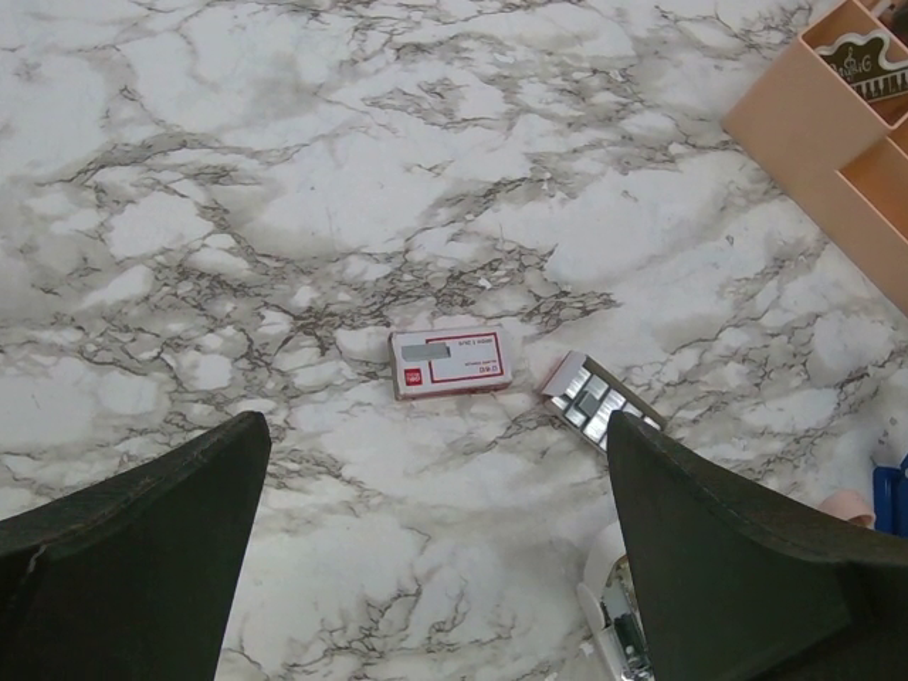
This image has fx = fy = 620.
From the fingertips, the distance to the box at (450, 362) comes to 0.21 m.
